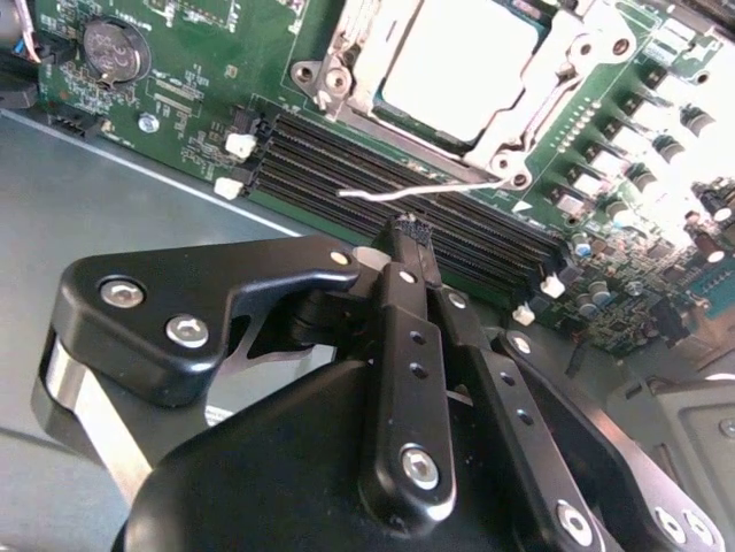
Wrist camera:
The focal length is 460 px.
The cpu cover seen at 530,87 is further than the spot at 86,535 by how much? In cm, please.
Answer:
5.5
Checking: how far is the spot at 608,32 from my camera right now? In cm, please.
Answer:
14.7
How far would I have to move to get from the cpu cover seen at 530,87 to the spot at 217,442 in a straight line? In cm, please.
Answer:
14.9
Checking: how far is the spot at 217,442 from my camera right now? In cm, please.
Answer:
6.2
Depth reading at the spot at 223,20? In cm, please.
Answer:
15.8
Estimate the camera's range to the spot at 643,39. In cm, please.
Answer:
14.9
